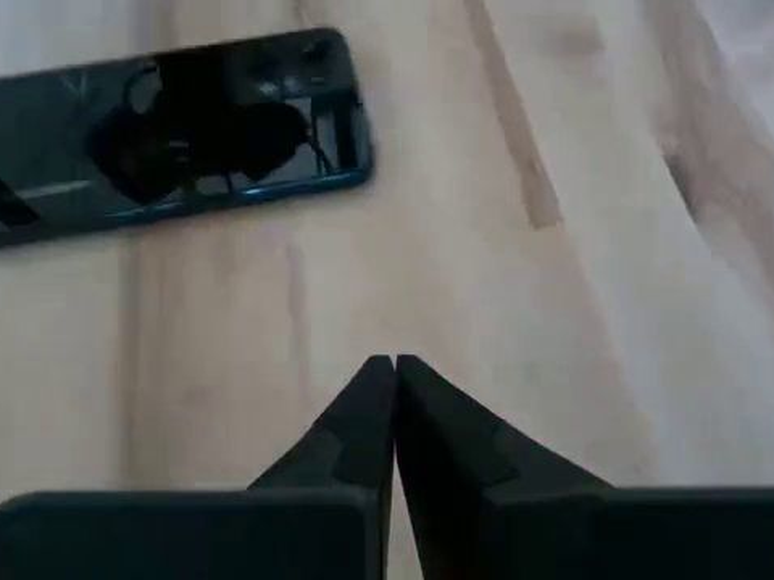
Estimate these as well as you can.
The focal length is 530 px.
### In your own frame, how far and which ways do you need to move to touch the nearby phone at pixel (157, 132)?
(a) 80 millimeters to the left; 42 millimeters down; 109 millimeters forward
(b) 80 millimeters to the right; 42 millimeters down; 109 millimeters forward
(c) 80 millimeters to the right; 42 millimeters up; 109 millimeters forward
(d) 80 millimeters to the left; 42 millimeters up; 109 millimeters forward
d

